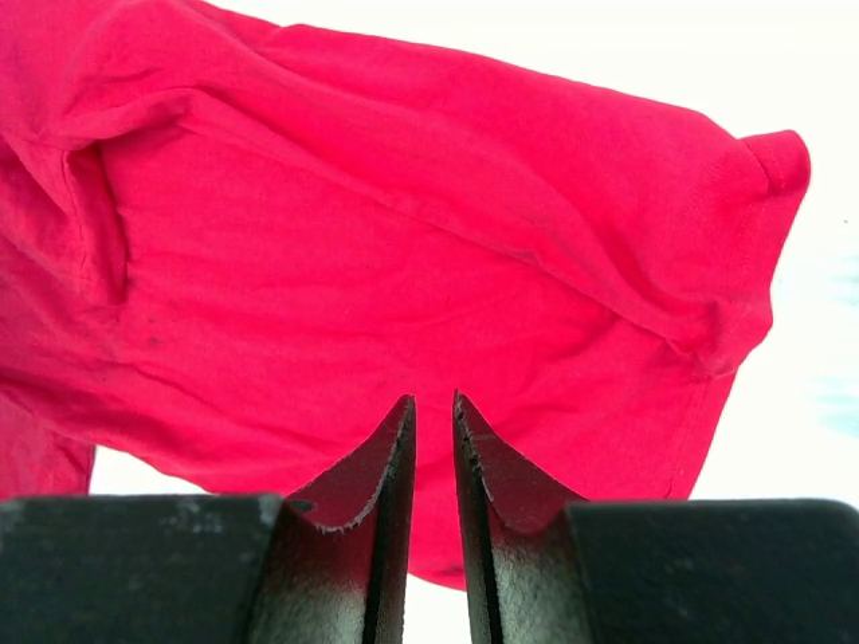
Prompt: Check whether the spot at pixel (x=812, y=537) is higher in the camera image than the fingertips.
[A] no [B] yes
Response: A

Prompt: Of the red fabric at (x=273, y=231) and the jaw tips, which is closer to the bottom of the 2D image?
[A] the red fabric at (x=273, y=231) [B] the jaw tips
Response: B

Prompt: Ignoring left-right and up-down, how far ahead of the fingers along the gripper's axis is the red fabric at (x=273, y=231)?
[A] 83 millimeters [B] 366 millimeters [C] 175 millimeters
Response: C

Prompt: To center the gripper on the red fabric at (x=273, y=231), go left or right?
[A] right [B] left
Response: B

